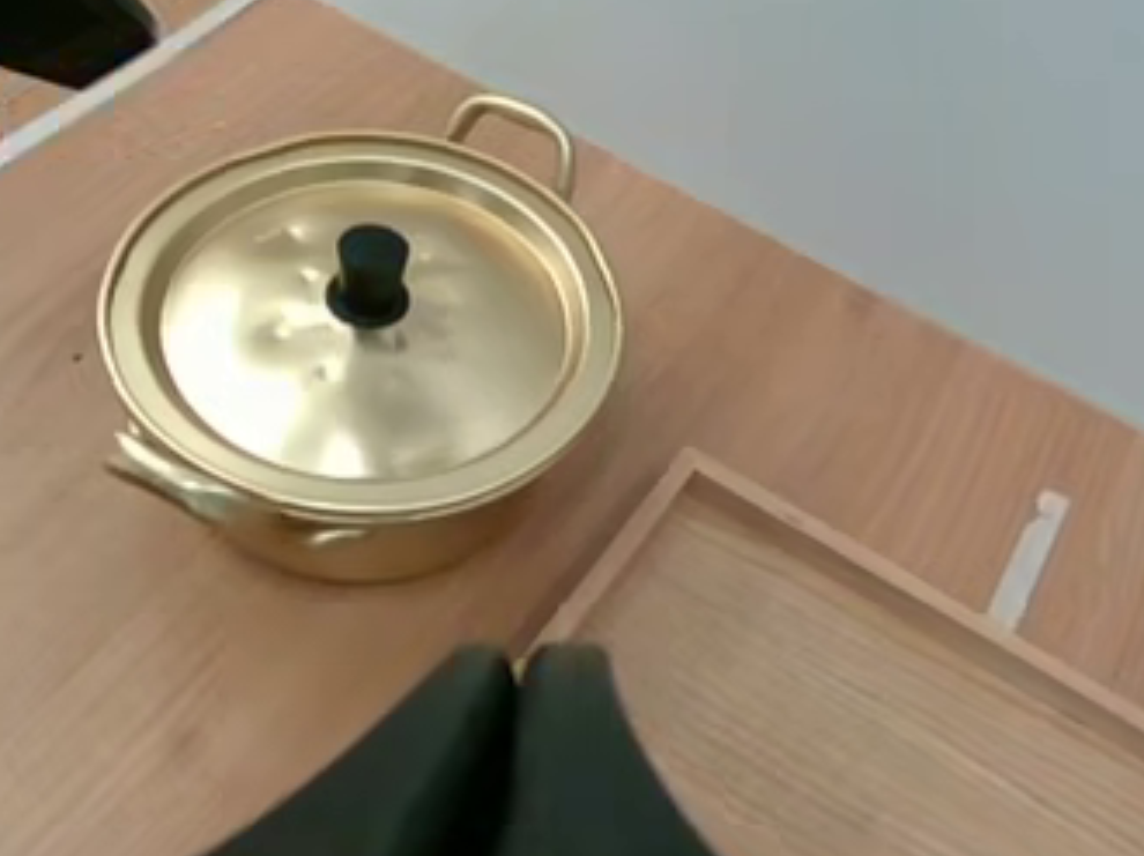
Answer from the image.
will need to grip the shiny gold pot at column 358, row 327, how wide is it
Use inches. Roughly 6.4 in.
